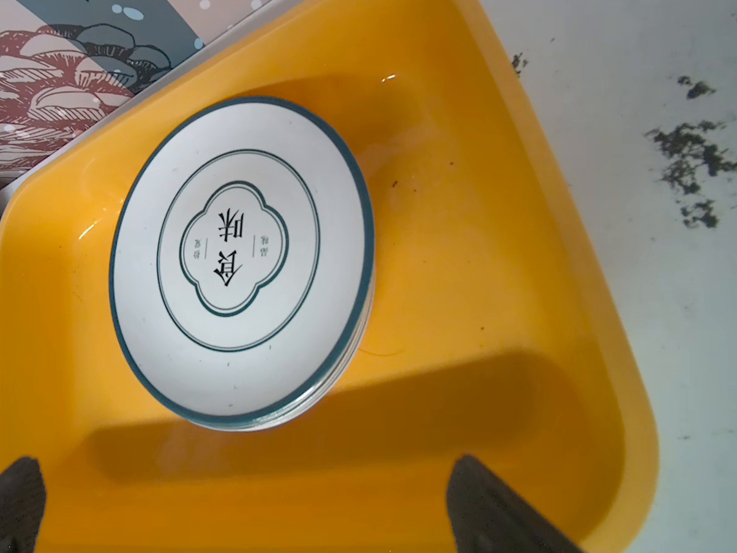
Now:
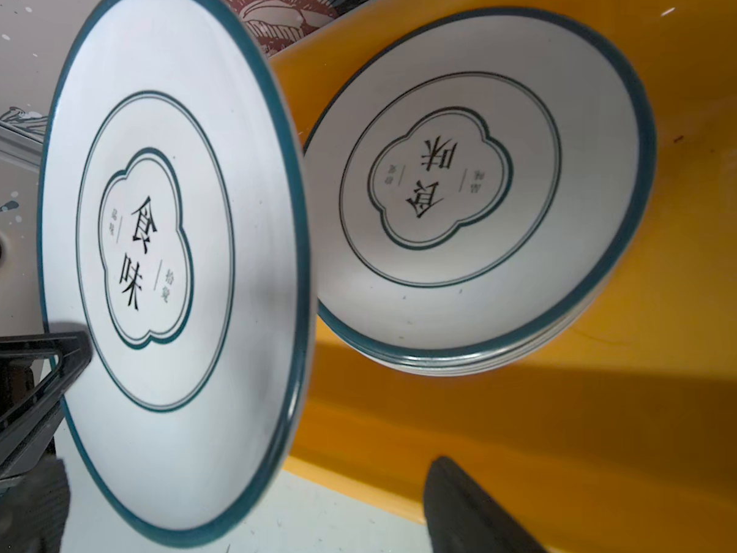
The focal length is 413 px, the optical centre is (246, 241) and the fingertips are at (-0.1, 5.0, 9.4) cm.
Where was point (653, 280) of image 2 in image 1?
[401, 298]
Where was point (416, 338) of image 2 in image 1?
[242, 401]
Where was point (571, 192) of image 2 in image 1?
[329, 242]
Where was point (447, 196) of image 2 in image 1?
[244, 263]
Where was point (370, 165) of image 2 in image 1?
[179, 242]
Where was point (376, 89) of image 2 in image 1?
[169, 174]
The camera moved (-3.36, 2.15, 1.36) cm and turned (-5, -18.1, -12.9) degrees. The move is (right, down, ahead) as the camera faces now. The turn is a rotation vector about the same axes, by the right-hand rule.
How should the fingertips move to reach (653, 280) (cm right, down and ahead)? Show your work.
Match in image 1: (401, 298)
Lens distortion: small
Without the rotation = (401, 298) rotated by (5, 18.1, 12.9) degrees = (555, 324)
Parallax in x = 555 - 653 = -98 px
Pixels from centre = 555 - 246 = 309 px
Depth = (focal length · move right - pixels from centre · move ahead) / parallax = (413 · (-3.36) - 309 · 1.36) / (-98) = (-1387.68 - 420.24) / (-98) = -1807.92 / (-98) = 18.4 cm
Right of the camera = (x - centre x) · depth / focal length = (653 - 246) · 18.4 / 413 = 18.1 cm
Down from the camera = (y - centre y) · depth / focal length = (280 - 241) · 18.4 / 413 = 1.7 cm
Offset = (right, down, depth) - fingertips = (18.1, 1.7, 18.4) - (-0.1, 5.0, 9.4) = (18.2, -3.3, 9.0) cm
Is that point where the fingertips would close? no
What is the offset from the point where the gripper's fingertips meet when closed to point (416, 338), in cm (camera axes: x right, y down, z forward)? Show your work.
Match in image 1: (242, 401)
Lens distortion: small
Without the rotation = (242, 401) rotated by (5, 18.1, 12.9) degrees = (341, 375)
Parallax in x = 341 - 416 = -75 px
Pixels from centre = 341 - 246 = 95 px
Depth = (focal length · move right - pixels from centre · move ahead) / parallax = (413 · (-3.36) - 95 · 1.36) / (-75) = (-1387.68 - 129.2) / (-75) = -1516.88 / (-75) = 20.2 cm
Right of the camera ≈ 8.4 cm
Down from the camera ≈ 4.5 cm
Offset = (right, down, depth) - fingertips = (8.4, 4.5, 20.2) - (-0.1, 5.0, 9.4) = (8.5, -0.5, 10.8) cm
Is that point where the fingertips would close? no
